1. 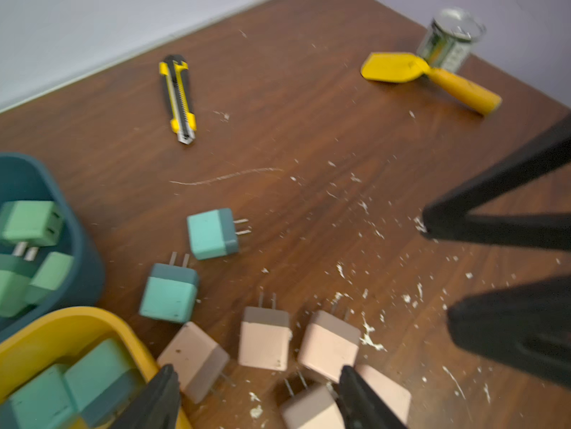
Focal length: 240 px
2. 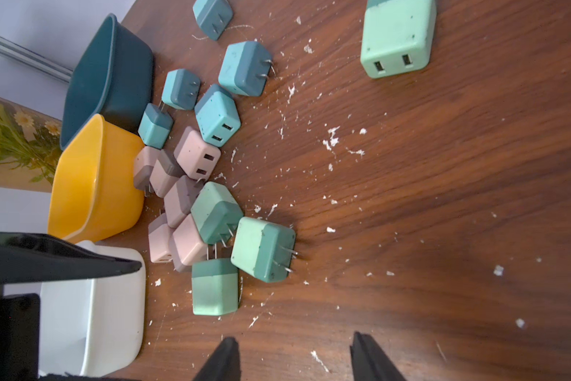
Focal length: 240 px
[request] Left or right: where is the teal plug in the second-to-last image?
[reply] Left.
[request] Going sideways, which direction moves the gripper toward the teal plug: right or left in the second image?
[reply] Right.
